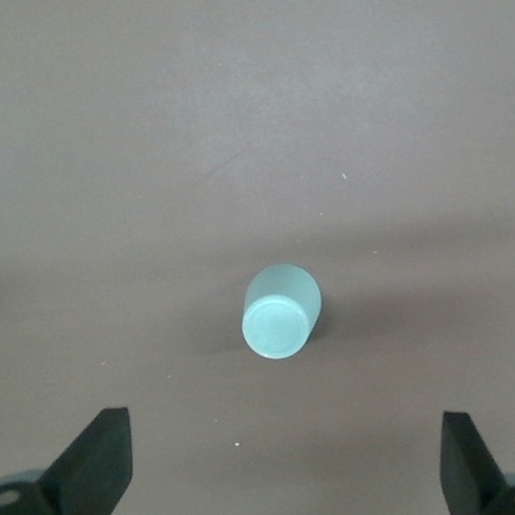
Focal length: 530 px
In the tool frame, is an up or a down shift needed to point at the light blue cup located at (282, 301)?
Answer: down
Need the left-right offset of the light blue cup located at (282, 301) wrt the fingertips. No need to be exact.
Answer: 2 centimetres to the left
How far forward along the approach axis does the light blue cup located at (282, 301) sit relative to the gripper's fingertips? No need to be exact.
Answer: 27 centimetres
